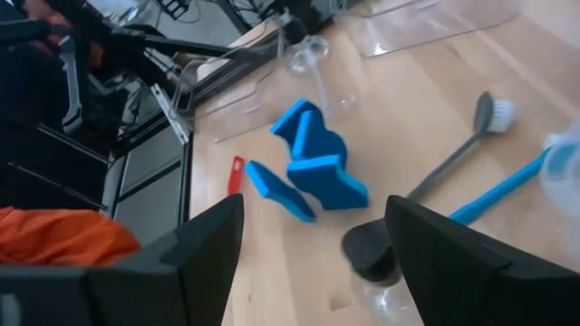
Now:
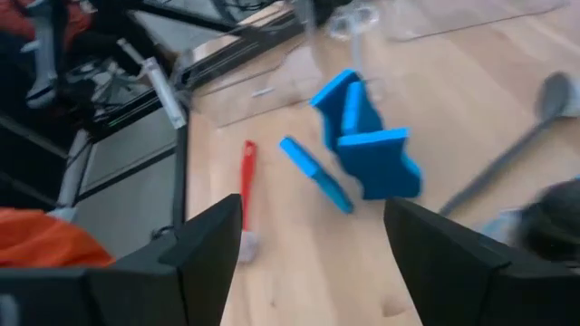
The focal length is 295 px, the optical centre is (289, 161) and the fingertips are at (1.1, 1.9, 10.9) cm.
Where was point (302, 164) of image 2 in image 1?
[258, 185]
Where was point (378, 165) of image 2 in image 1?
[325, 184]
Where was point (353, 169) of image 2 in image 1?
[305, 188]
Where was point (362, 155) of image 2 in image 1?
[309, 177]
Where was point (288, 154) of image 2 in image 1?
[250, 176]
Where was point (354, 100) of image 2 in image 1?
[303, 129]
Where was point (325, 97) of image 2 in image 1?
[282, 125]
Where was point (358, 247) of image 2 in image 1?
[316, 252]
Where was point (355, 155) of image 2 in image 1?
[302, 177]
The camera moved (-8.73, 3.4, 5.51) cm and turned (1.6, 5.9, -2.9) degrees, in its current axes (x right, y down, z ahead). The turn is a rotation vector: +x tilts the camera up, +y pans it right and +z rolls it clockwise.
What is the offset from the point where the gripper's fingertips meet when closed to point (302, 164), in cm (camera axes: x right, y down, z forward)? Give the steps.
Match in image 1: (258, 185)
Lens distortion: small
Without the rotation = (258, 185) rotated by (-1.6, -5.9, 2.9) degrees = (225, 191)
Disparity in x = 225 - 302 = -77 px
Pixels from centre = 225 - 289 = -64 px
Depth = (focal length * move right - pixels from centre * move ahead) / disparity = (295 * (-8.73) - (-64) * 5.51) / (-77) = (-2575.35 - (-352.64)) / (-77) = -2222.71 / (-77) = 28.9 cm
Right of the camera = (x - centre x) * depth / focal length = (302 - 289) * 28.9 / 295 = 1.3 cm
Down from the camera = (y - centre y) * depth / focal length = (164 - 161) * 28.9 / 295 = 0.3 cm
Offset = (right, down, depth) - fingertips = (1.3, 0.3, 28.9) - (1.1, 1.9, 10.9) = (0.2, -1.6, 18.0) cm
Between the fingers? no
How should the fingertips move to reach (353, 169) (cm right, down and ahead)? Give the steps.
Match in image 1: (305, 188)
Lens distortion: small
Without the rotation = (305, 188) rotated by (-1.6, -5.9, 2.9) degrees = (273, 196)
Disparity in x = 273 - 353 = -80 px
Pixels from centre = 273 - 289 = -16 px
Depth = (focal length * move right - pixels from centre * move ahead) / disparity = (295 * (-8.73) - (-16) * 5.51) / (-80) = (-2575.35 - (-88.16)) / (-80) = -2487.19 / (-80) = 31.1 cm
Right of the camera = (x - centre x) * depth / focal length = (353 - 289) * 31.1 / 295 = 6.7 cm
Down from the camera = (y - centre y) * depth / focal length = (169 - 161) * 31.1 / 295 = 0.8 cm
Offset = (right, down, depth) - fingertips = (6.7, 0.8, 31.1) - (1.1, 1.9, 10.9) = (5.6, -1.1, 20.2) cm
Between the fingers? no
